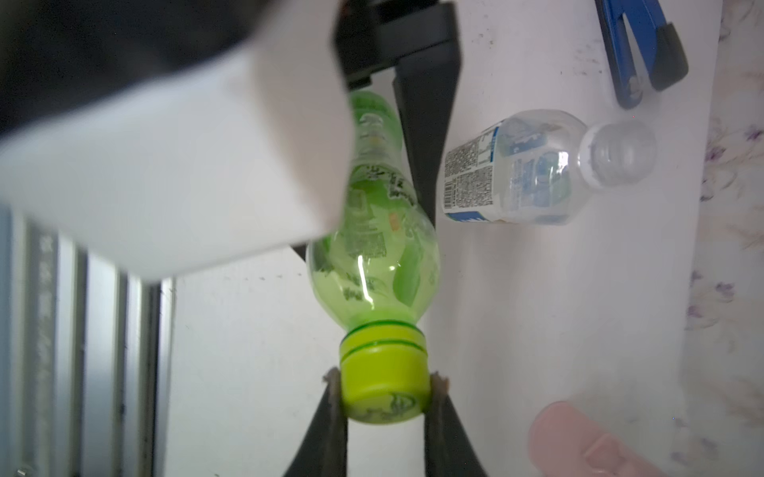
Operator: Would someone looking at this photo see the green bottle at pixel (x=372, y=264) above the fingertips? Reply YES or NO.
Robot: YES.
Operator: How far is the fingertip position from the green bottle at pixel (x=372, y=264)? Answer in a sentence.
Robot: The green bottle at pixel (x=372, y=264) is located 4.2 cm from the end effector's fingertips.
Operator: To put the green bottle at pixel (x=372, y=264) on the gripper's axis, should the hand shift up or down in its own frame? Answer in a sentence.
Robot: To aim directly at the green bottle at pixel (x=372, y=264), the end effector must shift, in its own frame, up.
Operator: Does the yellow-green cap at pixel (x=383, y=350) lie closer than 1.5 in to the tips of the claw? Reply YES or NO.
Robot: YES
